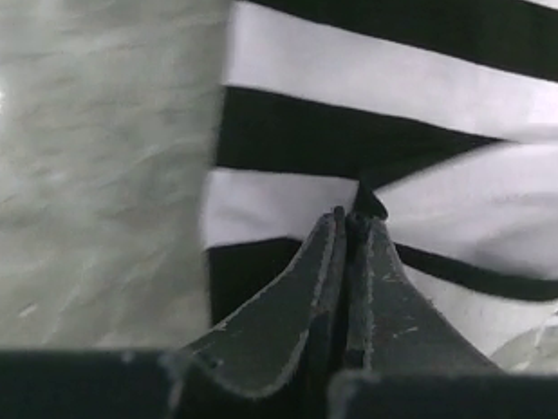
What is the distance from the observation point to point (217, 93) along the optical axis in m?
0.168

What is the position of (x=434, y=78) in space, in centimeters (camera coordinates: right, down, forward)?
(4.0, -3.4, 17.8)

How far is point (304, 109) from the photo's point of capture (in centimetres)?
17.3

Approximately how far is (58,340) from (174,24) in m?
0.081

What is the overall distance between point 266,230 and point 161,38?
2.11 inches

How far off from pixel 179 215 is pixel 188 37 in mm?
44

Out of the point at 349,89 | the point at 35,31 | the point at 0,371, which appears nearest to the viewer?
the point at 0,371

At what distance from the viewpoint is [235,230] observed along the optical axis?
180 millimetres

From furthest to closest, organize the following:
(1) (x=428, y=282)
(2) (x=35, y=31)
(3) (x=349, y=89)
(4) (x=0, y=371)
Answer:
1. (1) (x=428, y=282)
2. (3) (x=349, y=89)
3. (2) (x=35, y=31)
4. (4) (x=0, y=371)

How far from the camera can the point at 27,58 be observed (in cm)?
15.5

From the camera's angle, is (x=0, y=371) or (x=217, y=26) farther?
(x=217, y=26)

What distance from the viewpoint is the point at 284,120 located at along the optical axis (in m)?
0.173

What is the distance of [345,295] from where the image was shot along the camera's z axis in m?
0.103

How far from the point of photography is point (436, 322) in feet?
0.296

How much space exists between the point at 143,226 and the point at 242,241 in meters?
0.024

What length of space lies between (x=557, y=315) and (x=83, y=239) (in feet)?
0.482

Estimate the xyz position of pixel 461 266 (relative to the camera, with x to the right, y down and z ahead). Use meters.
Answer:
(0.052, 0.016, 0.199)

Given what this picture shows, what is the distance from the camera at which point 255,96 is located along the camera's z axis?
0.169 meters

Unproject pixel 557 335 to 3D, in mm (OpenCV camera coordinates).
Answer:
(94, 43, 232)

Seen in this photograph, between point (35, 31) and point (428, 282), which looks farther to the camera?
point (428, 282)

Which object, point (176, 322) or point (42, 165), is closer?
point (42, 165)

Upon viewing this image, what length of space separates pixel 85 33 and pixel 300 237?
0.071 metres

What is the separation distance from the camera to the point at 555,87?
0.188 meters
